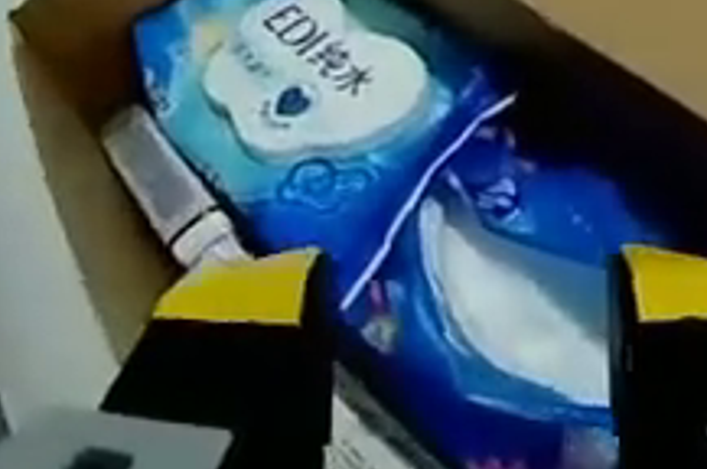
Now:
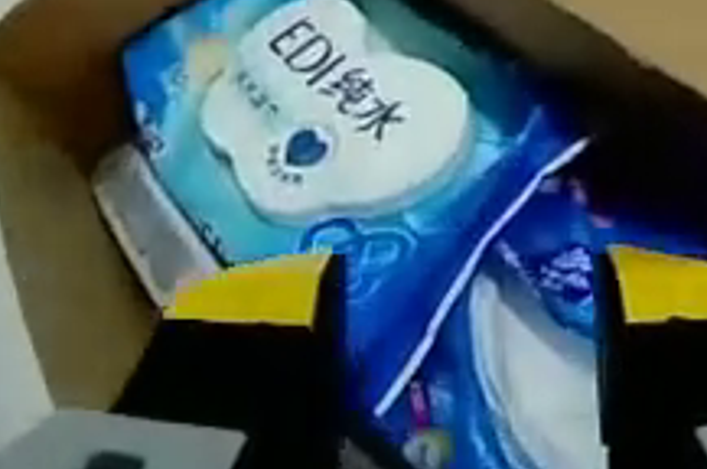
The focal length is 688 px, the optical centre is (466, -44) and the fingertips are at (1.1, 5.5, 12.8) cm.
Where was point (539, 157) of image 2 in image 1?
[477, 108]
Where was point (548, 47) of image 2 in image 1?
[492, 26]
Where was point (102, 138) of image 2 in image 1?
[111, 99]
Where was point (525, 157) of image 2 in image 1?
[467, 108]
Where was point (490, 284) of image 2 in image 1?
[436, 205]
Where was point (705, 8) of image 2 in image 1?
out of view
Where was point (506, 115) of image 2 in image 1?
[455, 78]
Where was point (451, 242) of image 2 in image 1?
[405, 174]
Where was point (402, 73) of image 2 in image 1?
[373, 46]
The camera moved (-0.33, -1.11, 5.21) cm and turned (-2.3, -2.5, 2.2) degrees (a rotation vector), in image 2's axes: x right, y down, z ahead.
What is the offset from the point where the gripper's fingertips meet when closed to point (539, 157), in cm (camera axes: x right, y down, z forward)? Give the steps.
Same point in image 1: (477, 108)
Lens distortion: small
Without the rotation = (477, 108) rotated by (2.3, 2.5, -2.2) degrees = (512, 78)
Parallax in y = 78 - 157 = -79 px
Pixels from centre = 78 - (-44) = 122 px
Depth = (focal length * move down - pixels from centre * move ahead) / parallax = (688 * (-1.11) - 122 * 5.21) / (-79) = (-763.68 - 635.62) / (-79) = -1399.3 / (-79) = 17.7 cm
Right of the camera ≈ 1.9 cm
Down from the camera ≈ 5.4 cm
Offset = (right, down, depth) - fingertips = (1.9, 5.4, 17.7) - (1.1, 5.5, 12.8) = (0.8, -0.1, 4.9) cm
Between the fingers? no
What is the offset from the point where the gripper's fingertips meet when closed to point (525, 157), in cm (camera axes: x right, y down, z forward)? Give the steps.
Same point in image 1: (467, 108)
Lens distortion: small
Without the rotation = (467, 108) rotated by (2.3, 2.5, -2.2) degrees = (502, 79)
Parallax in y = 79 - 157 = -78 px
Pixels from centre = 79 - (-44) = 123 px
Depth = (focal length * move down - pixels from centre * move ahead) / parallax = (688 * (-1.11) - 123 * 5.21) / (-78) = (-763.68 - 640.83) / (-78) = -1404.51 / (-78) = 18.0 cm
Right of the camera ≈ 1.6 cm
Down from the camera ≈ 5.4 cm
Offset = (right, down, depth) - fingertips = (1.6, 5.4, 18.0) - (1.1, 5.5, 12.8) = (0.5, -0.1, 5.2) cm
Between the fingers? no
